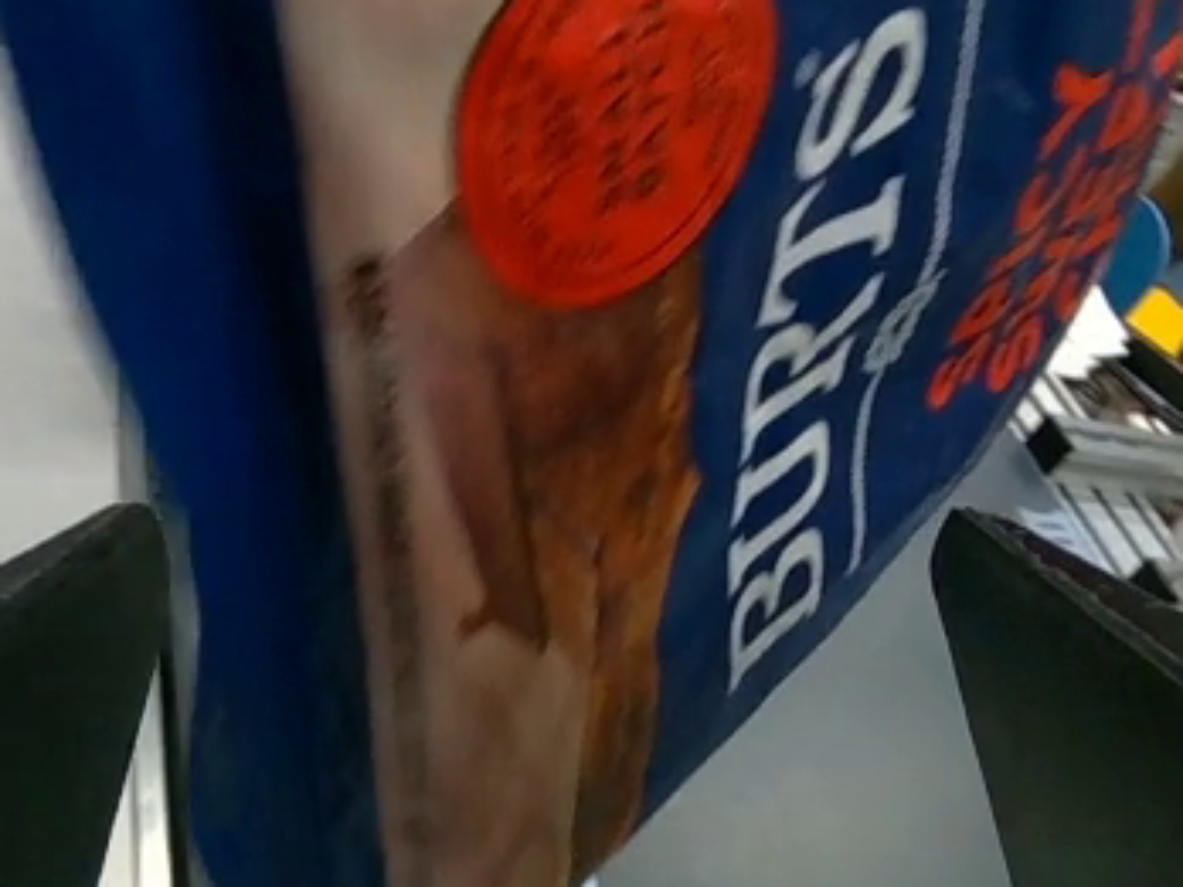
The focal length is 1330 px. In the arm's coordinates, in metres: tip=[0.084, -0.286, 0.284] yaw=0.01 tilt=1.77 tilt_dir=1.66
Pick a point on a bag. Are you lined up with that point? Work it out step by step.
Bag: pixel (640, 331)
Spot straight below the gripper: (559, 547)
Offset right in the image ≈ -0.008 m (as if seen from straight overhead; perspective puts the point's pixel right of the landing spot)
Offset up in the image ≈ -0.013 m (as if seen from straight overhead; perspective puts the point's pixel above the landing spot)
Image right, in the arm's axes = (cos(yaw), sin(yaw)) = (cos(0.01), sin(0.01)) = (1.000, 0.010)
Image up, in the arm's axes = (-sin(yaw), cos(yaw)) = (-0.010, 1.000)
Move = offset right × image right + offset up × image up = -0.008 × (1.000, 0.010) + (-0.013) × (-0.010, 1.000) = (-0.008, -0.013) m
Goal = tip + move = (0.084, -0.286) + (-0.008, -0.013) = (0.076, -0.299) m
Distance to move = √((-0.008)² + (-0.013)²) = 0.015 m
Lined up (within 0.02 m)? 0.015 < 0.02, so yes
